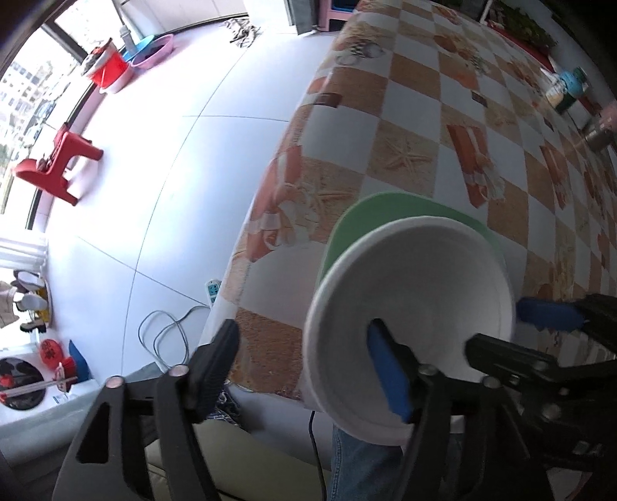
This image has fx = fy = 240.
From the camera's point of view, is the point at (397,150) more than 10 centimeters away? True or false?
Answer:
True
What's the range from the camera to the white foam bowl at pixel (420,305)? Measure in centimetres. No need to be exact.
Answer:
15
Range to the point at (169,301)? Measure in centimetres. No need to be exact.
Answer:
85
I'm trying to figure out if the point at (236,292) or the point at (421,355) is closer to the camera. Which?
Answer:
point at (421,355)
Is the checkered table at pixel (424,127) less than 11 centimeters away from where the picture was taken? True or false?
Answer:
False
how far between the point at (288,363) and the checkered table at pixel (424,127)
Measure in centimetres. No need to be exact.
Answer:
27
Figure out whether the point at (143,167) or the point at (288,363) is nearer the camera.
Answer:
point at (288,363)
